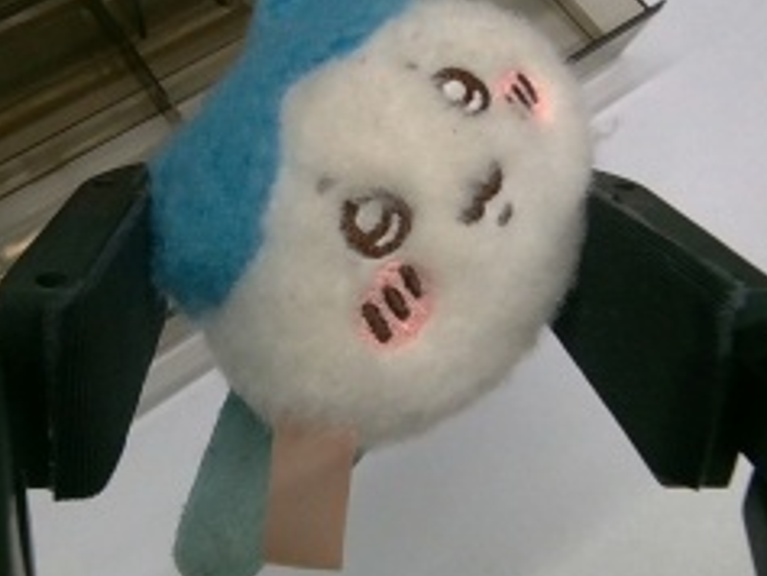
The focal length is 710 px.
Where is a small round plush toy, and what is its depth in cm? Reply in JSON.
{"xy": [373, 169], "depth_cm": 7.1}
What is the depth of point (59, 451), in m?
0.070
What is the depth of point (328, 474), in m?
0.073
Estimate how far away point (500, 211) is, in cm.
7.4
